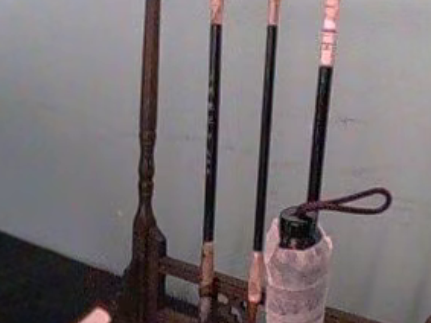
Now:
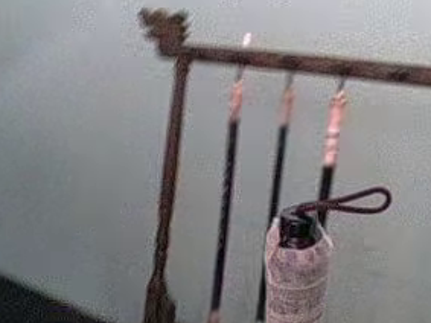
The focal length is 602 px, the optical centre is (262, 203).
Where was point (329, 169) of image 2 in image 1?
[327, 70]
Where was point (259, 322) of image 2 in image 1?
[258, 251]
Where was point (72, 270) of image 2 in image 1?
[58, 214]
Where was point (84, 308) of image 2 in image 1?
[74, 253]
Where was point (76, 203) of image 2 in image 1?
[56, 142]
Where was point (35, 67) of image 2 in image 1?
out of view
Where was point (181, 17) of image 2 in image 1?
out of view
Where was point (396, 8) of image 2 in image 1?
out of view
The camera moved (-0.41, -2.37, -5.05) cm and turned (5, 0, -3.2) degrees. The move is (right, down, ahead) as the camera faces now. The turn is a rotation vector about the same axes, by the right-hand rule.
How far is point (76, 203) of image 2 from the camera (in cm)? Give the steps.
Match in image 1: (56, 142)
Lens distortion: small
Corrected for the turn = (56, 142) rotated by (-5, 0, 3.2) degrees = (59, 183)
Shift in y = 183 - 203 = -20 px
Pixels from centre = 183 - 203 = -20 px
Depth = (focal length * move down - pixels from centre * move ahead) / shift = (602 * (-2.37) - (-20) * (-5.05)) / (-20) = (-1426.74 - 101) / (-20) = -1527.74 / (-20) = 76.4 cm
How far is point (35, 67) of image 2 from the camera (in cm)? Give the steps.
Match in image 1: out of view, so can't triangulate
Depth ≈ 79.0 cm
